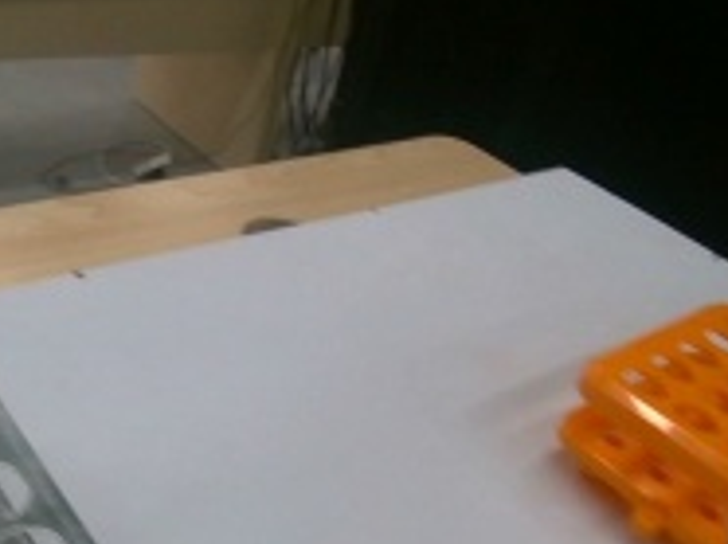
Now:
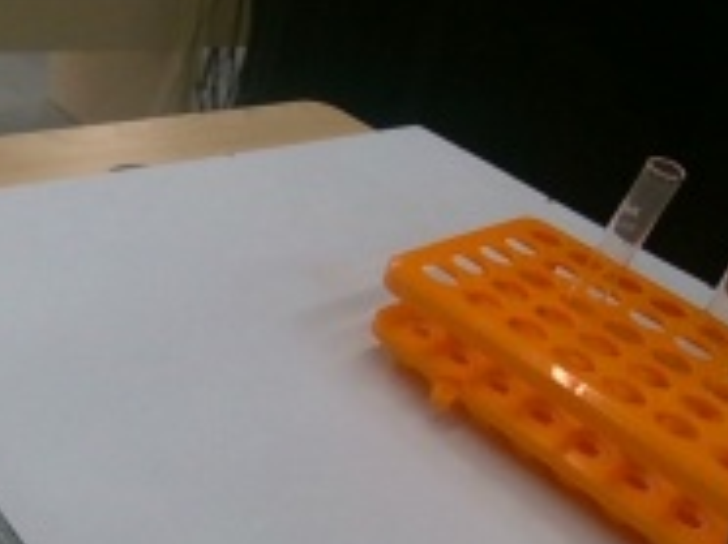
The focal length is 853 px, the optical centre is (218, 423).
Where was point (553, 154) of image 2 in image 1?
[676, 172]
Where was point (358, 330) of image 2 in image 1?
[535, 431]
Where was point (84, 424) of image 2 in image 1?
out of view
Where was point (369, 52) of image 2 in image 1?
[475, 59]
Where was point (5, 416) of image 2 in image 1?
out of view
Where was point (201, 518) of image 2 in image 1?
out of view
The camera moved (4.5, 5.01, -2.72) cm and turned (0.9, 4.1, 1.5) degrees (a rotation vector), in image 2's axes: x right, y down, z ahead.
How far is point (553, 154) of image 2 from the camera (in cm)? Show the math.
Match in image 1: (676, 172)
Lens distortion: small
With the camera's turn undone = (676, 172) rotated by (-0.9, -4.1, -1.5) degrees = (592, 184)
Disparity in x = 592 - 553 = 39 px
Pixels from centre = 592 - 218 = 374 px
Depth = (focal length · move right - pixels from centre · move ahead) / disparity = (853 · 4.5 - 374 · (-2.72)) / 39 = (3838.5 - (-1017.28)) / 39 = 4855.78 / 39 = 124.5 cm
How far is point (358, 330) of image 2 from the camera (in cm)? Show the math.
Match in image 1: (535, 431)
Lens distortion: small
With the camera's turn undone = (535, 431) rotated by (-0.9, -4.1, -1.5) degrees = (468, 437)
Disparity in x = 468 - 358 = 110 px
Pixels from centre = 468 - 218 = 250 px
Depth = (focal length · move right - pixels from centre · move ahead) / disparity = (853 · 4.5 - 250 · (-2.72)) / 110 = (3838.5 - (-680)) / 110 = 4518.5 / 110 = 41.1 cm
